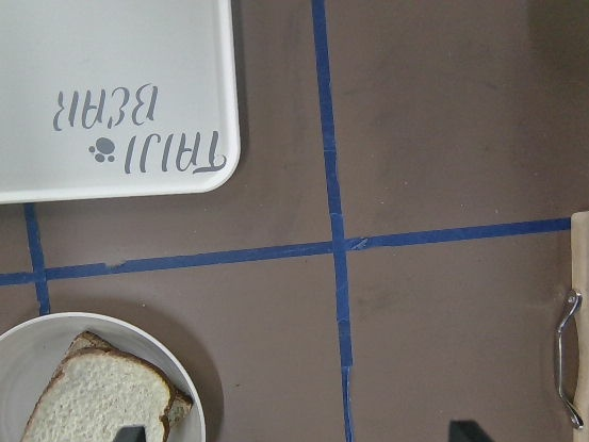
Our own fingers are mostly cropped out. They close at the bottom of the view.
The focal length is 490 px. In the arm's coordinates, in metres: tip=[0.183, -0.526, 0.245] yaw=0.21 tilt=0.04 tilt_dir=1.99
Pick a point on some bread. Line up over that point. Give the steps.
Bread: pixel (102, 389)
Spot straight below the gripper: (276, 309)
Offset right in the image ≈ -0.137 m
Offset up in the image ≈ -0.057 m
Image right, in the arm's axes = (cos(yaw), sin(yaw)) = (cos(0.21), sin(0.21)) = (0.978, 0.208)
Image up, in the arm's axes = (-sin(yaw), cos(yaw)) = (-0.208, 0.978)
Move = offset right * image right + offset up * image up = -0.137 * (0.978, 0.208) + (-0.057) * (-0.208, 0.978) = (-0.122, -0.084) m
New position = tip + move = (0.183, -0.526) + (-0.122, -0.084) = (0.061, -0.610) m
Length of the move = sqrt((-0.122)^2 + (-0.084)^2) = 0.148 m
Already lined up (within 0.02 m)? 0.148 >= 0.02, so no
